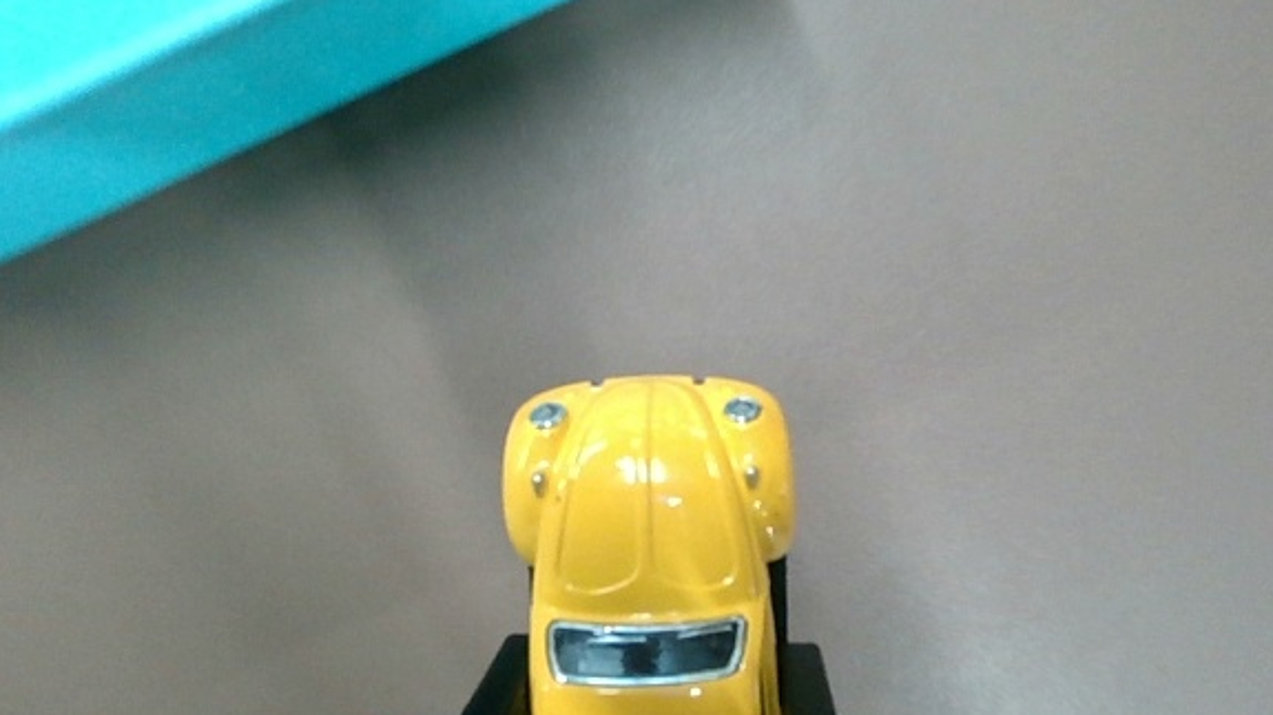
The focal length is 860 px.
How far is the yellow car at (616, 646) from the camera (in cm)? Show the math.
Physical size ≈ 3.9 cm
Edges: (530, 646), (775, 646)
Apparent size = 775 − 530 = 245 px
Depth = focal length × physical size ÷ apparent size = 860 × 3.9 ÷ 245 = 13.7 cm
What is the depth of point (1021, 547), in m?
0.296
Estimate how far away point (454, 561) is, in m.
0.297
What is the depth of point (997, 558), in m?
0.296
